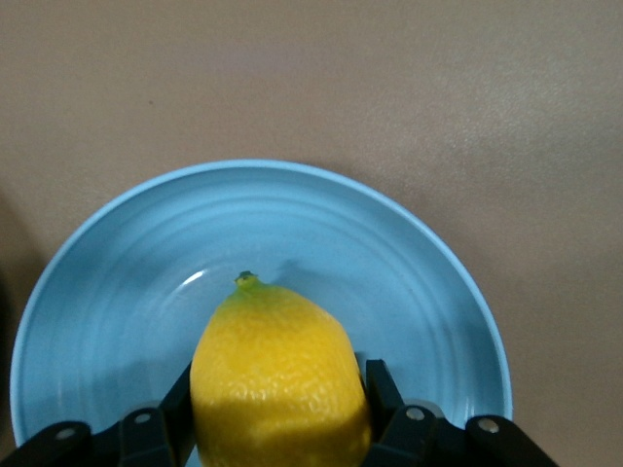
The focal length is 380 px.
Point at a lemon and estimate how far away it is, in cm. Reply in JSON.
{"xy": [277, 396], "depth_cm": 10.6}
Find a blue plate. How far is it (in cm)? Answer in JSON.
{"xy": [122, 304], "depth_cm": 15.9}
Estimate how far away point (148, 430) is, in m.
0.104
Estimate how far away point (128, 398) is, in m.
0.167
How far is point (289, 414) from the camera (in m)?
0.105
